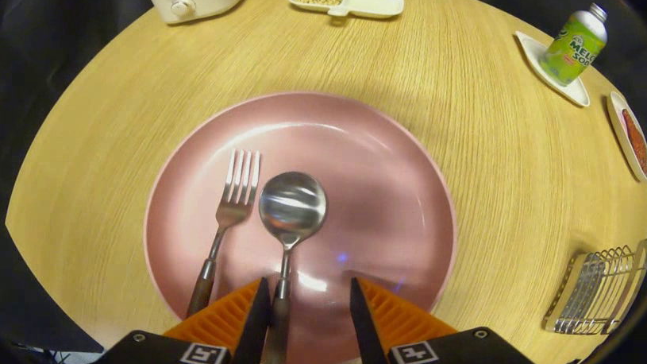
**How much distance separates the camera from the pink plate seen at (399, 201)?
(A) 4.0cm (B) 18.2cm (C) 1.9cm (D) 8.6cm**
B

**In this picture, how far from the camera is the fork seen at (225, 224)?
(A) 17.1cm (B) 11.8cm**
A

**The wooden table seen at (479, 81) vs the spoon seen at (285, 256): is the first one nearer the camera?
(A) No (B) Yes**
A

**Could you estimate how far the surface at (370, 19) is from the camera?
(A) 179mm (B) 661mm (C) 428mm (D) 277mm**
D

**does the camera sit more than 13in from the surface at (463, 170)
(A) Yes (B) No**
B

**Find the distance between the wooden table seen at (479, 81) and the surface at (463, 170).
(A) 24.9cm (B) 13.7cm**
B

